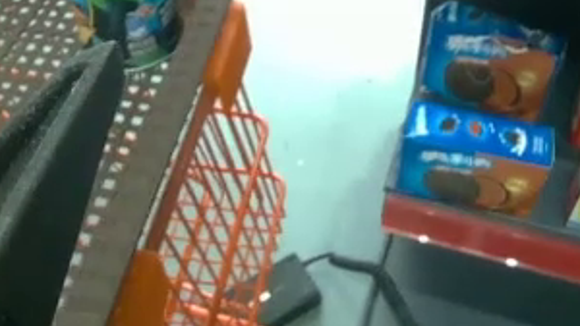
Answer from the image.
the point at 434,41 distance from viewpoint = 703 mm.
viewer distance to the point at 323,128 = 1368 mm.
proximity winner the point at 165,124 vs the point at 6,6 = The point at 165,124.
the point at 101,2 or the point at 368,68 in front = The point at 101,2.
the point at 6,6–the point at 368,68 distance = 1067 mm.
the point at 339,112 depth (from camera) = 1383 mm.
